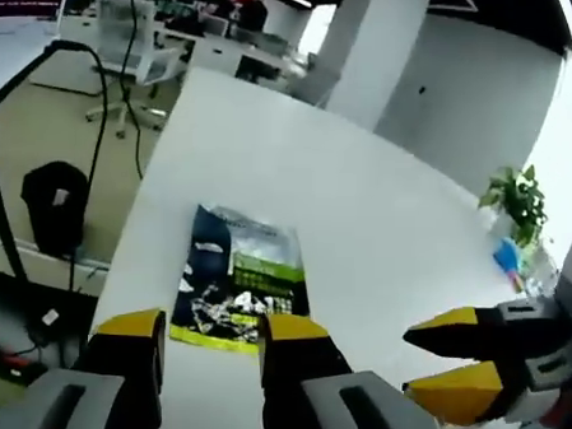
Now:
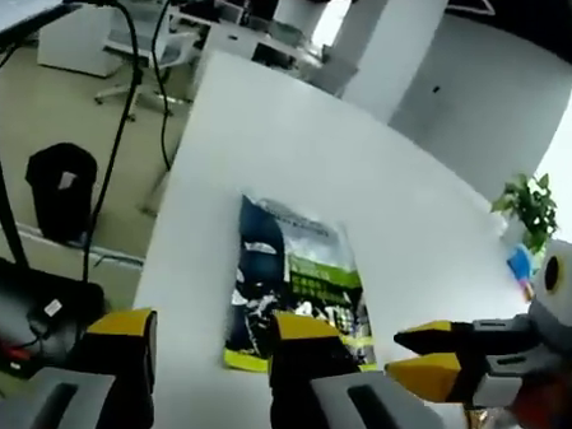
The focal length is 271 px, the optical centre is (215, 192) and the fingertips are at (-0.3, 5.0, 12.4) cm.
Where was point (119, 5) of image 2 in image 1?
[90, 50]
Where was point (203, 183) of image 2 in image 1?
[169, 196]
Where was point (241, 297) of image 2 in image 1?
[188, 286]
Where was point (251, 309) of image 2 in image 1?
[196, 296]
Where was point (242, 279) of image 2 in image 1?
[190, 272]
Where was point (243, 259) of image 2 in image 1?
[193, 256]
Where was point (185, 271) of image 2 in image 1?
[144, 267]
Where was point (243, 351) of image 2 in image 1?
[187, 327]
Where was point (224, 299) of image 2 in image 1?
[175, 289]
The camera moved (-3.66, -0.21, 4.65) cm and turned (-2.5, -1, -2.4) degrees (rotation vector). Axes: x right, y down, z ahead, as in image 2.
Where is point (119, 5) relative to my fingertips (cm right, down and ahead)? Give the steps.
Same point in image 1: (90, 50)
Lens distortion: too large to triangulate
Depth ≈ 17.3 cm
Right of the camera ≈ -7.9 cm
Down from the camera ≈ -15.3 cm
Offset = (right, down, depth) - fingertips = (-7.9, -15.3, 17.3) - (-0.3, 5.0, 12.4) = (-7.6, -20.3, 4.9) cm
Would the fingertips close on that exact spot? no
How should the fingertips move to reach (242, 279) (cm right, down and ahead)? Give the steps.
Same point in image 1: (190, 272)
Lens distortion: small
With the camera's turn undone = (190, 272) rotated by (2.5, 1, 2.4) degrees = (192, 258)
Parallax in x = 192 - 242 = -50 px
Pixels from centre = 192 - 215 = -23 px
Depth = (focal length · move right - pixels from centre · move ahead) / parallax = (271 · (-3.66) - (-23) · 4.65) / (-50) = (-991.86 - (-106.95)) / (-50) = -884.91 / (-50) = 17.7 cm
Right of the camera ≈ 1.9 cm
Down from the camera ≈ 5.9 cm
Offset = (right, down, depth) - fingertips = (1.9, 5.9, 17.7) - (-0.3, 5.0, 12.4) = (2.2, 0.9, 5.3) cm
Would the fingertips close on that exact spot? no
